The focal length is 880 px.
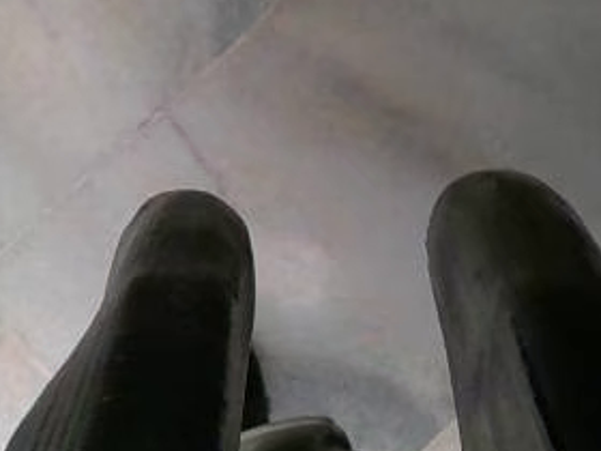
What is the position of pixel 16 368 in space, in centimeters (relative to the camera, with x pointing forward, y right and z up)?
(62.9, -20.5, -10.3)

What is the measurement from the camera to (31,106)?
2.057 ft

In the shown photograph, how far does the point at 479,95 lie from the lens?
2.210 feet

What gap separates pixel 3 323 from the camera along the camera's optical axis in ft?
2.06

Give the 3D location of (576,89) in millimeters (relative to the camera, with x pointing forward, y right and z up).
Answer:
(684, 217, 107)

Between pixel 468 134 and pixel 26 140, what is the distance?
0.33 metres

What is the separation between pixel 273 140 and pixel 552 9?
24.4cm

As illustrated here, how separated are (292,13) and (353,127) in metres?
0.10

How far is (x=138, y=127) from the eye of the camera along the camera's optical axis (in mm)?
638

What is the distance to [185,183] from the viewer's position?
643 millimetres

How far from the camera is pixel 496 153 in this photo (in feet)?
2.22

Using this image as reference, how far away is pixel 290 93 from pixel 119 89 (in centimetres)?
12.7

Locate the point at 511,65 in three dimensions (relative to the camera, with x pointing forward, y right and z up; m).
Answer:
(0.677, 0.165, 0.125)

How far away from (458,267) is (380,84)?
0.58m

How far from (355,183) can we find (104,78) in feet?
0.66

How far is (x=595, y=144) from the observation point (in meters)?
0.69

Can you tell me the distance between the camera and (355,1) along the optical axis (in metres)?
0.66

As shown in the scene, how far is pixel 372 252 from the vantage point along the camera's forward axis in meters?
0.66
